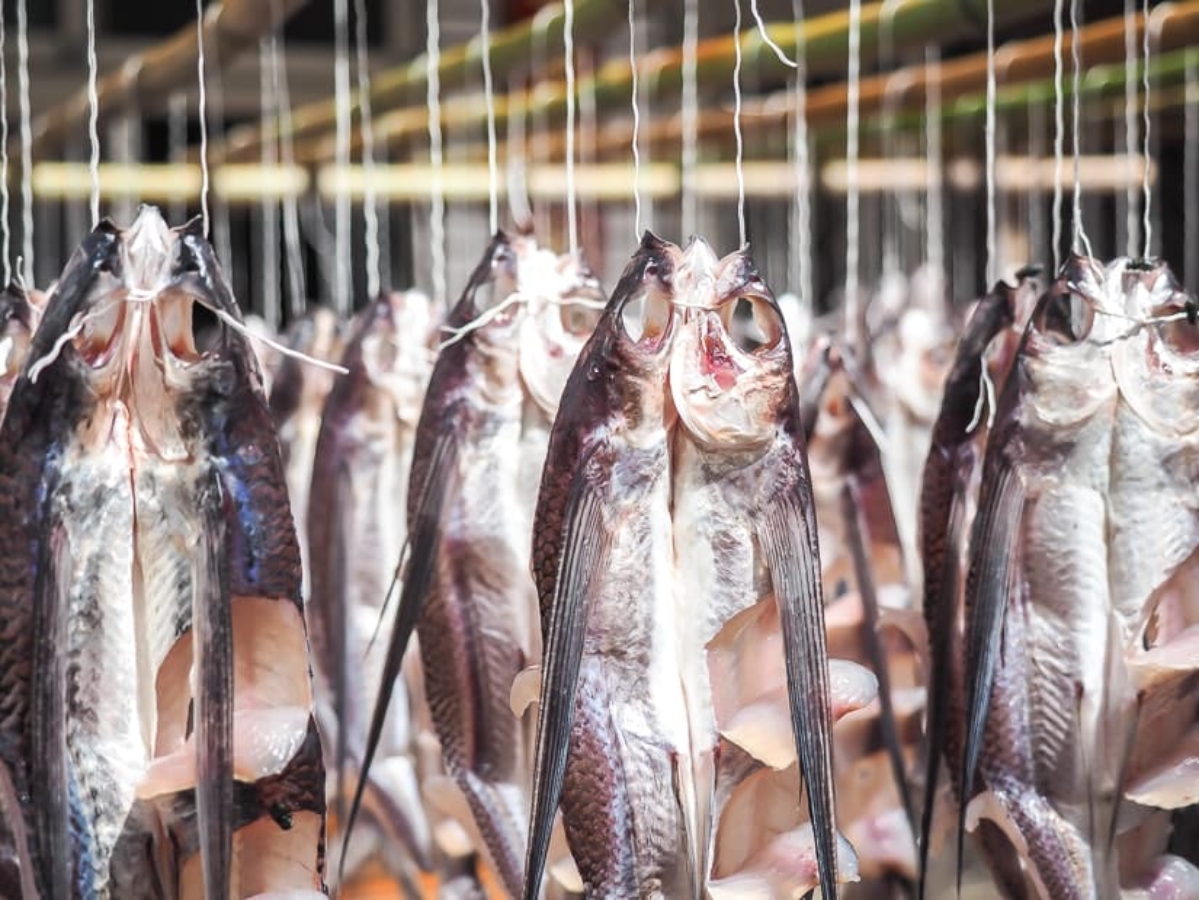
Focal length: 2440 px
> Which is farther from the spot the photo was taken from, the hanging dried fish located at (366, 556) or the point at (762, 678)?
It's the hanging dried fish located at (366, 556).
